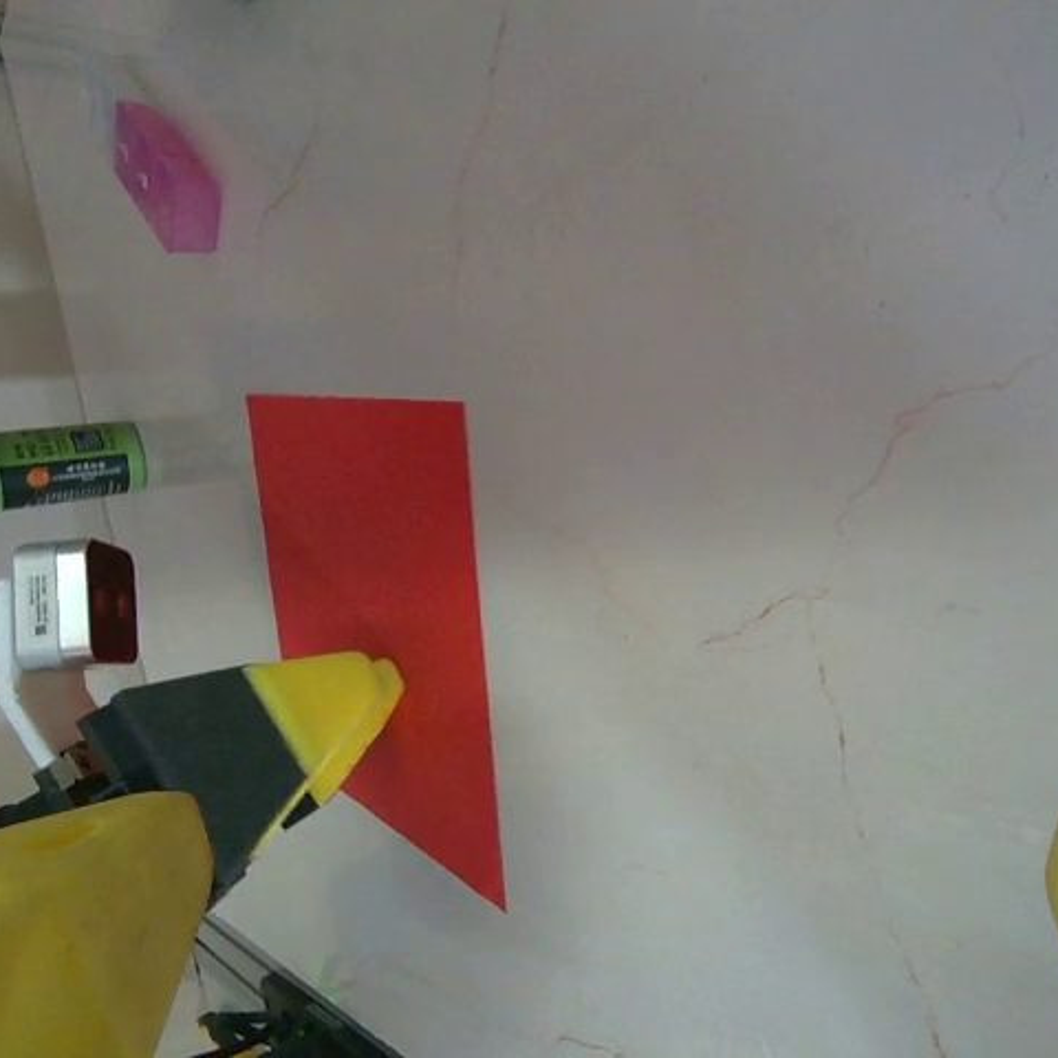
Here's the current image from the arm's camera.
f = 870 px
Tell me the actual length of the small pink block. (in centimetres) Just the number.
9.0
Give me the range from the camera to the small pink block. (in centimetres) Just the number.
40.8
